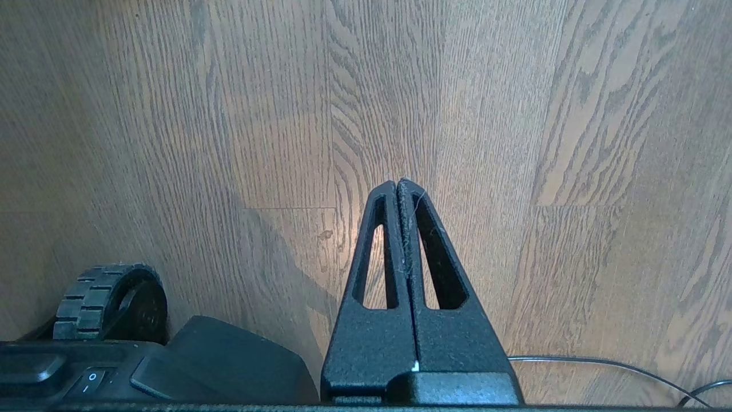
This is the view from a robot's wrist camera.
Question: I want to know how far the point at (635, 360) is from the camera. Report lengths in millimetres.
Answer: 570 millimeters.

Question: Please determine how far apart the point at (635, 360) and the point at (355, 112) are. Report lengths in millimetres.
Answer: 572 millimeters.

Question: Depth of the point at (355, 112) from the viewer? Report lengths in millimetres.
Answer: 420 millimeters.

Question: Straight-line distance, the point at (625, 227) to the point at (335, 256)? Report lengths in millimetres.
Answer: 381 millimeters.

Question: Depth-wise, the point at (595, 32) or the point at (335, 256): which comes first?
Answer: The point at (595, 32).

